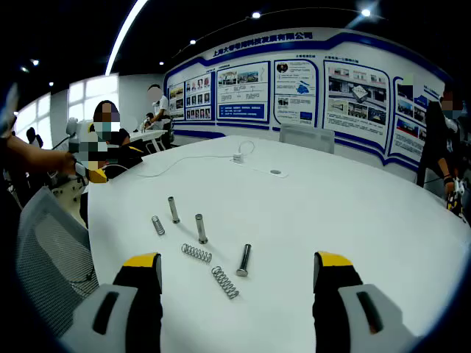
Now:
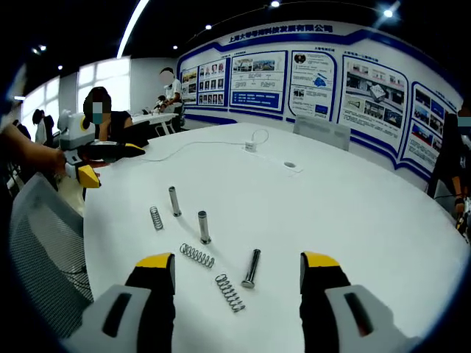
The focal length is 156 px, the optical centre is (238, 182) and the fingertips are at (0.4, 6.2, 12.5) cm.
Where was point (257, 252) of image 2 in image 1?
[248, 246]
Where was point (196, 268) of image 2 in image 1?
[195, 263]
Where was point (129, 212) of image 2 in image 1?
[132, 222]
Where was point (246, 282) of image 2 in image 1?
[241, 270]
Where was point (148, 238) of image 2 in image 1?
[152, 243]
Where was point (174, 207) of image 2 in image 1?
[173, 215]
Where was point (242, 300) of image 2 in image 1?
[236, 287]
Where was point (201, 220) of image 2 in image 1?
[198, 222]
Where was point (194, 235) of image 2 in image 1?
[193, 237]
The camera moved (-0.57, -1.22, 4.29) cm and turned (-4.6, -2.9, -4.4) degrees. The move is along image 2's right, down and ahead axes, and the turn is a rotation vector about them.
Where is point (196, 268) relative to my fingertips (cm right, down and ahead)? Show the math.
Match in image 1: (195, 263)
Lens distortion: noticeable, but triangulation still works here
Corrected for the turn = (195, 263) rotated by (4.6, 2.9, 4.4) degrees = (199, 244)
Parallax in y = 244 - 268 = -24 px
Pixels from centre = 244 - 182 = 62 px
Depth = (focal length * move down - pixels from centre * move ahead) / parallax = (156 * (-1.22) - 62 * 4.29) / (-24) = (-190.32 - 265.98) / (-24) = -456.3 / (-24) = 19.0 cm
Right of the camera ≈ -5.9 cm
Down from the camera ≈ 12.0 cm
Offset = (right, down, depth) - fingertips = (-5.9, 12.0, 19.0) - (0.4, 6.2, 12.5) = (-6.3, 5.8, 6.5) cm
Is that point where the fingertips would close? no
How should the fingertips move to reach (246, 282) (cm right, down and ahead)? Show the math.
Match in image 1: (241, 270)
Lens distortion: too large to triangulate
Depth ≈ 15.8 cm
Right of the camera ≈ 1.0 cm
Down from the camera ≈ 11.8 cm
Offset = (right, down, depth) - fingertips = (1.0, 11.8, 15.8) - (0.4, 6.2, 12.5) = (0.6, 5.6, 3.3) cm
Is that point where the fingertips would close? no
